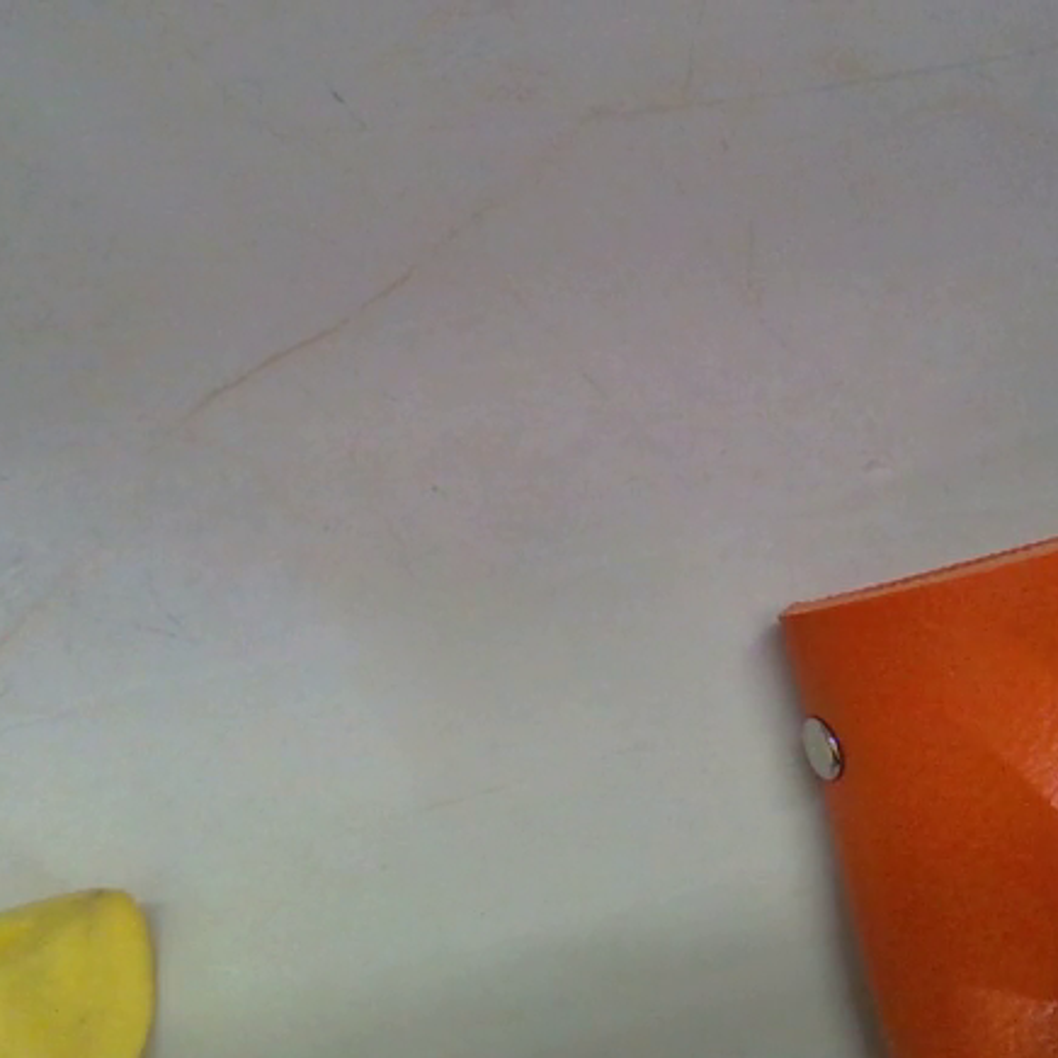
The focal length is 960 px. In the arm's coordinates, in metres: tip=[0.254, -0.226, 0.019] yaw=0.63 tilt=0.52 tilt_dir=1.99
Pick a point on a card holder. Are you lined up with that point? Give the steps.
Card holder: pixel (1049, 777)
Going straight down, the gripper lands at: (622, 920)
Error right in the picture ≈ 0.039 m
Error up in the picture ≈ 0.016 m
Picture right, in the arm's axes = (cos(yaw), sin(yaw)) = (cos(0.63), sin(0.63)) = (0.808, 0.589)
Picture up, in the arm's axes = (-sin(yaw), cos(yaw)) = (-0.589, 0.808)
Move = error right × picture right + error up × picture up = 0.039 × (0.808, 0.589) + 0.016 × (-0.589, 0.808) = (0.022, 0.036) m
New position = tip + move = (0.254, -0.226) + (0.022, 0.036) = (0.276, -0.190) m
Length of the move = √(0.022² + 0.036²) = 0.042 m
Lined up (within 0.02 m)? 0.042 ≥ 0.02, so no
